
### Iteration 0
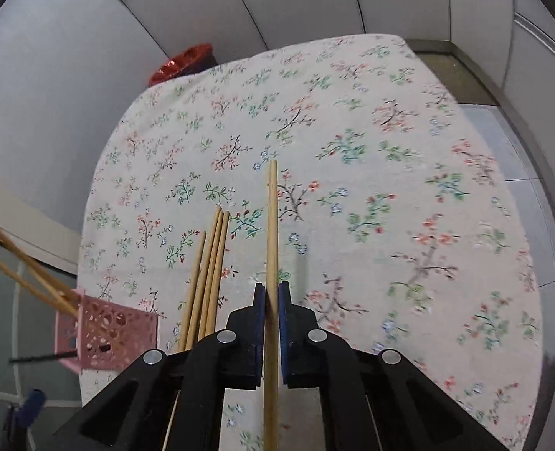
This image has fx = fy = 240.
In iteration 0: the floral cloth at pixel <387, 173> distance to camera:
19.9 centimetres

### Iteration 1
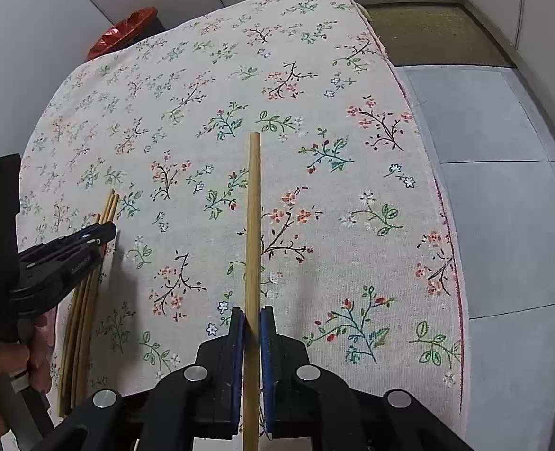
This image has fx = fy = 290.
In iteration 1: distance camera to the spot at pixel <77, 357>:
21.7 centimetres
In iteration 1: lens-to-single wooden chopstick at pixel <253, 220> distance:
13.9 centimetres

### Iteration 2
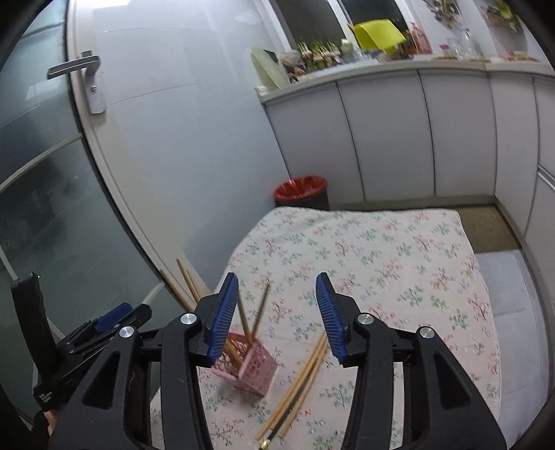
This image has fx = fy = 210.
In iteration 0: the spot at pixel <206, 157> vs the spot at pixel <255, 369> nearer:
the spot at pixel <255, 369>
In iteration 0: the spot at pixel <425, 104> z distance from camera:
21.1 centimetres
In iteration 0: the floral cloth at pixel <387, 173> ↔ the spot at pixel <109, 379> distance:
41.8 centimetres
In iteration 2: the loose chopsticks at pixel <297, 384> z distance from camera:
26.6 centimetres
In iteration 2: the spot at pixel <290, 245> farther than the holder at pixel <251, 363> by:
33.6 centimetres
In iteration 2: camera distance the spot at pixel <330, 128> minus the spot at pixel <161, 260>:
52.6 centimetres
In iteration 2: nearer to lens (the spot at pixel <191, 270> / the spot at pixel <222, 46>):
the spot at pixel <191, 270>
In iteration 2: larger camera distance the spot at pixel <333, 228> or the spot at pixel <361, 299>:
the spot at pixel <333, 228>
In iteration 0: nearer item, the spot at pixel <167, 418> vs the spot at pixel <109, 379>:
the spot at pixel <167, 418>
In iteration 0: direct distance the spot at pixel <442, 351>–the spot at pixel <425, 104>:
25.6 centimetres
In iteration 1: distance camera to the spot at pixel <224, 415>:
6.4 centimetres
